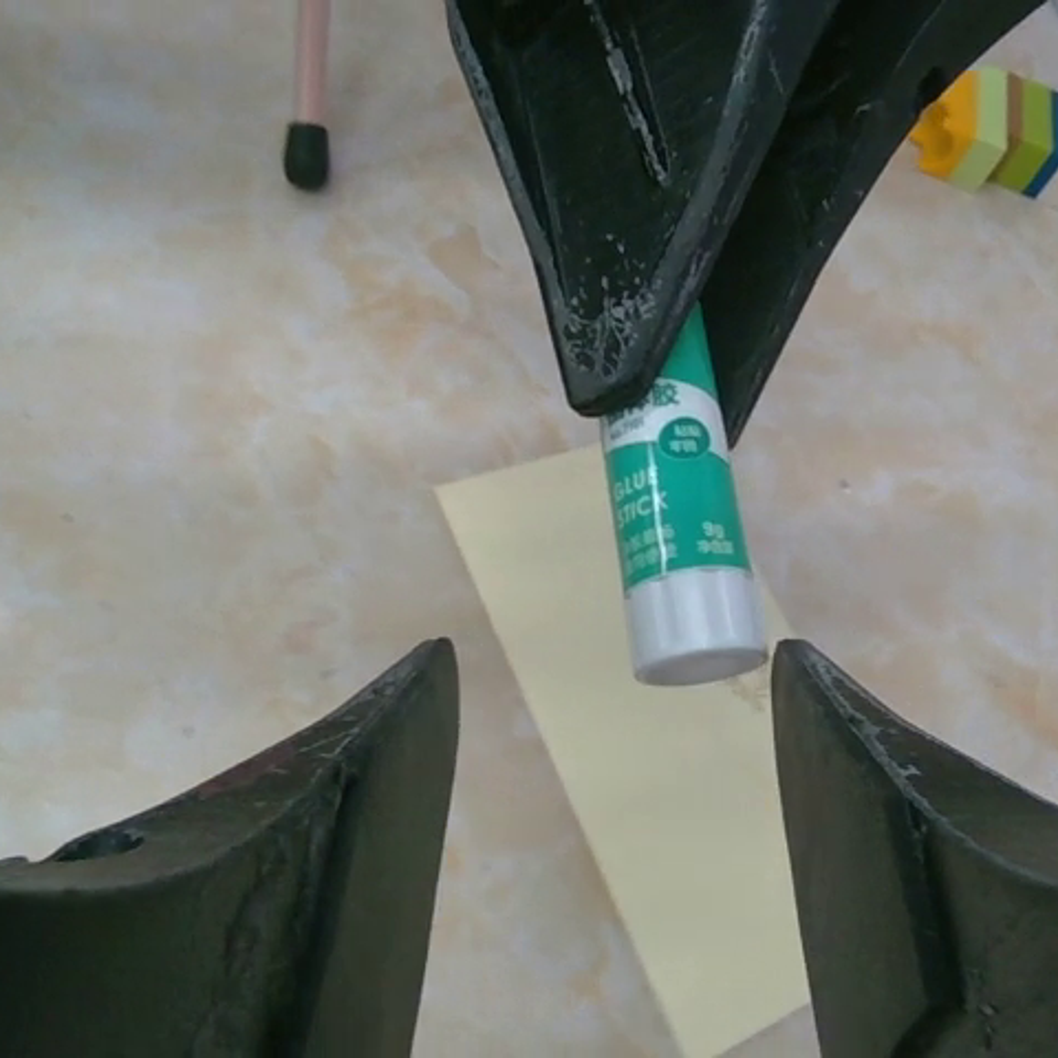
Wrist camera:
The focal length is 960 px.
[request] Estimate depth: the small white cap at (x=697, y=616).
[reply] The estimated depth of the small white cap at (x=697, y=616) from the camera is 0.130 metres.
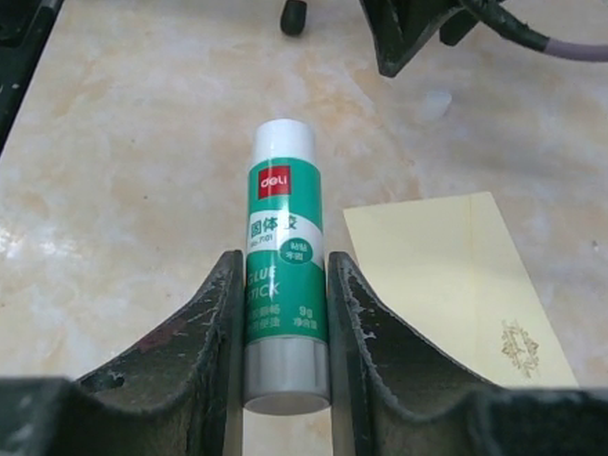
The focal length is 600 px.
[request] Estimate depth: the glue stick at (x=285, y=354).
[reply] The estimated depth of the glue stick at (x=285, y=354) from the camera is 0.122 metres.
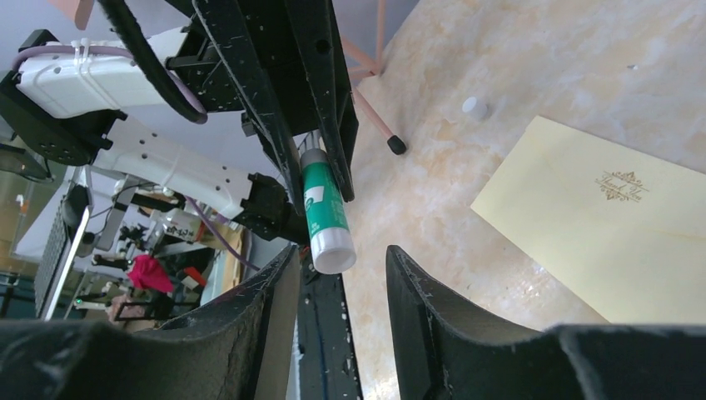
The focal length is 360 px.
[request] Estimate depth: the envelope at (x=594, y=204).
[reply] The estimated depth of the envelope at (x=594, y=204) from the camera is 0.272 metres.
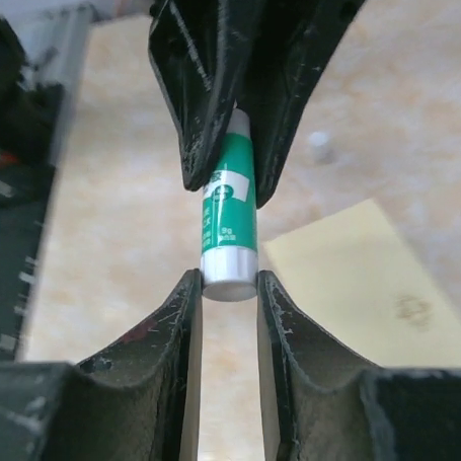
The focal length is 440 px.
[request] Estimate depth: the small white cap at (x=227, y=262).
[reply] The estimated depth of the small white cap at (x=227, y=262) from the camera is 0.136 metres.
